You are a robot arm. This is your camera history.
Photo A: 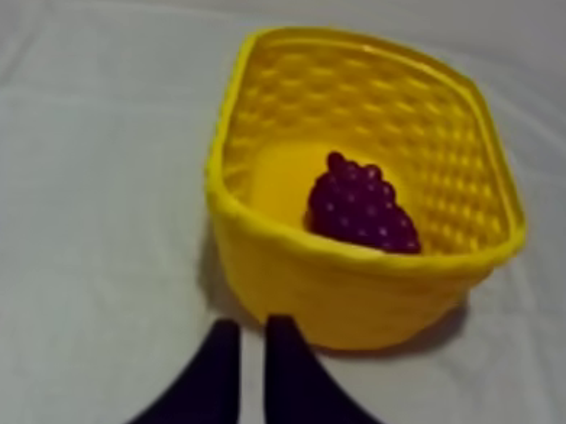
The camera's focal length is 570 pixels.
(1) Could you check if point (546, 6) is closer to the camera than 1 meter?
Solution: yes
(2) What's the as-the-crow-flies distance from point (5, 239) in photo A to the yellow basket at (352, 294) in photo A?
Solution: 0.248 meters
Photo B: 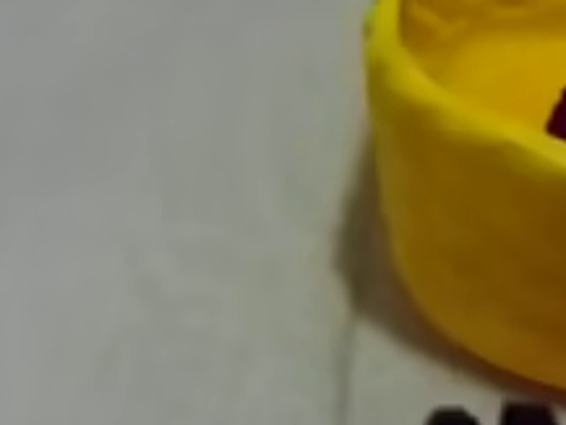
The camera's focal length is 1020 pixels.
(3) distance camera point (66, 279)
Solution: 0.348 meters
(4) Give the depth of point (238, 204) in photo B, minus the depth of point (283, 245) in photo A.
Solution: 0.109 meters
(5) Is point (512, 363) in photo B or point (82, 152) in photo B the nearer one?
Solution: point (512, 363) in photo B
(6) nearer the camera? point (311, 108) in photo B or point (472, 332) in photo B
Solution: point (472, 332) in photo B
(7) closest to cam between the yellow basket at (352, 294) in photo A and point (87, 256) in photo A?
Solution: the yellow basket at (352, 294) in photo A
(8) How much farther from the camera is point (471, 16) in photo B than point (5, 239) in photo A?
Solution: 0.056 meters
